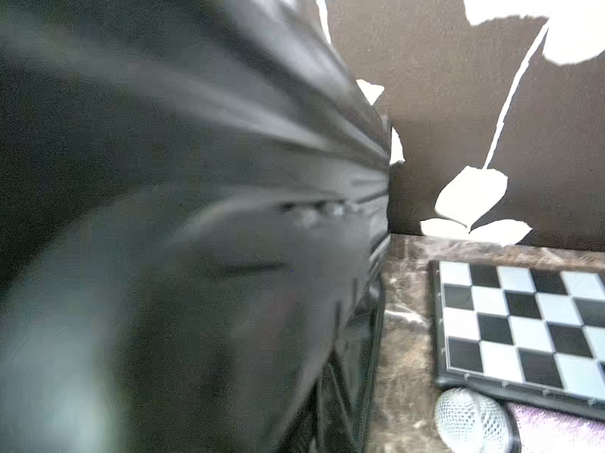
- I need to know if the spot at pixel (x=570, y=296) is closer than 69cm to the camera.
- Yep.
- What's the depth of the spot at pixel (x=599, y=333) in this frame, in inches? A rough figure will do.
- 10in.
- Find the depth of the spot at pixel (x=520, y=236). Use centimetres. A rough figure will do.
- 35cm.
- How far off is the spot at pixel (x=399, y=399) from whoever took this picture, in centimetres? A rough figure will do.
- 27cm.
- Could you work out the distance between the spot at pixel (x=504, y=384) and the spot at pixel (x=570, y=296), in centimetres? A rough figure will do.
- 13cm.
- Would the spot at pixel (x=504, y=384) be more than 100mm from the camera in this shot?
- Yep.
